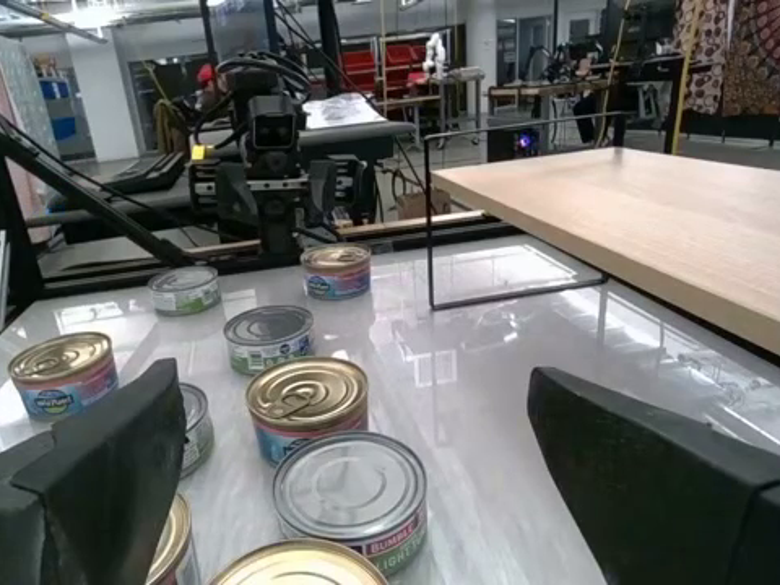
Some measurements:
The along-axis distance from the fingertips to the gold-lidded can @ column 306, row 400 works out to 21 cm.
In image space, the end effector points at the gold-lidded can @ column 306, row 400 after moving down.
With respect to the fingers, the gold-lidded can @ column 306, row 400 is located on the left.
